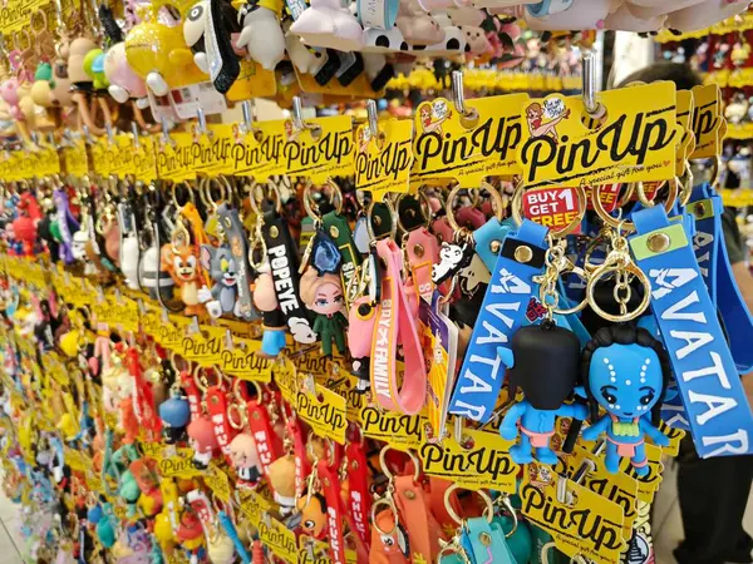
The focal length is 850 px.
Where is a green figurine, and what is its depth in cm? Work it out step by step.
Pixel: (325, 307)
Endpoints: (314, 268), (341, 352)
Size in the image = √((341 − 314)² + (352 − 268)²) = 88 px
True size ≈ 5.3 cm
Depth = focal length × true size / size in the image = 850 × 5.3 / 88 = 51.2 cm
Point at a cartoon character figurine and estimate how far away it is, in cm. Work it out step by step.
Pixel: (625, 392)
Endpoints: (621, 325), (639, 475)
Size in the image = √((639 − 621)² + (475 − 325)²) = 151 px
True size ≈ 6.8 cm
Depth = focal length × true size / size in the image = 850 × 6.8 / 151 = 38.3 cm
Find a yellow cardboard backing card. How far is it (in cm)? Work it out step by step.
Pixel: (601, 144)
Endpoints: (518, 151), (679, 127)
Size in the image = √((679 − 518)² + (151 − 127)²) = 163 px
True size ≈ 7.4 cm
Depth = focal length × true size / size in the image = 850 × 7.4 / 163 = 38.6 cm
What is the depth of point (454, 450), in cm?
50.1
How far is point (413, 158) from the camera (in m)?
0.460
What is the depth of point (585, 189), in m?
0.406
